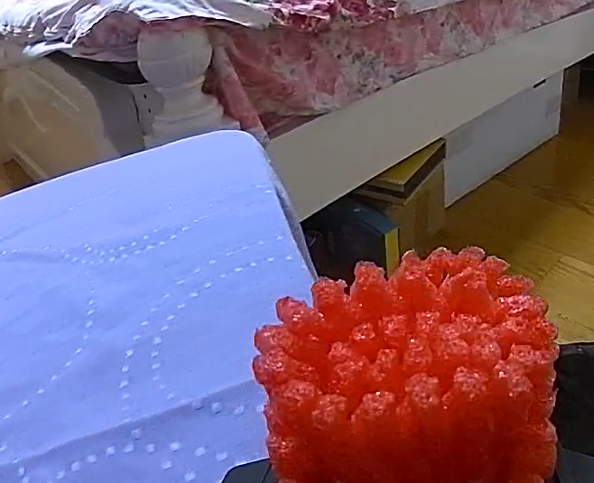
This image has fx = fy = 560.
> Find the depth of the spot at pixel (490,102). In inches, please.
47.6 inches
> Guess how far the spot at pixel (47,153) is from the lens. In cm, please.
148.9 centimeters
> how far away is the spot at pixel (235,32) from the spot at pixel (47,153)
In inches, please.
41.3 inches
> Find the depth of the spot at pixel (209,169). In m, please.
0.356 meters
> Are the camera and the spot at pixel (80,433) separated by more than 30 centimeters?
No
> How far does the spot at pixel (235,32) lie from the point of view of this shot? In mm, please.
666 millimeters
